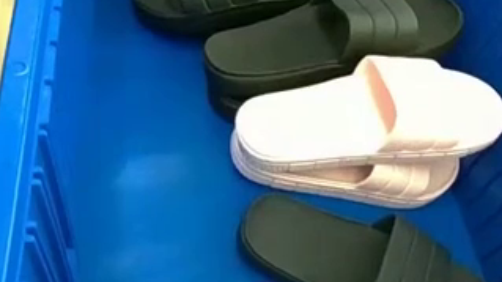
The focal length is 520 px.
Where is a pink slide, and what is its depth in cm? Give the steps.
Location: (408, 112)
Edge pixels: (366, 57), (373, 164)
Size in pixels = sqrt((373 - 366)^2 + (164 - 57)^2) = 107 px
Real size ≈ 10.0 cm
Distance from the camera = focal length * real size / size in pixels = 520 * 10.0 / 107 = 48.6 cm
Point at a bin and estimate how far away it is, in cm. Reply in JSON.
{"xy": [110, 278], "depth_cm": 43.2}
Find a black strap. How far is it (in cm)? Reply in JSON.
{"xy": [383, 27], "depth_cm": 48.9}
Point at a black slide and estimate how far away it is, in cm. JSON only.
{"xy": [334, 254], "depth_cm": 45.9}
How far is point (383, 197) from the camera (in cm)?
52.2
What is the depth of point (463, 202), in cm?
55.5
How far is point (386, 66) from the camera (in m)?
0.47
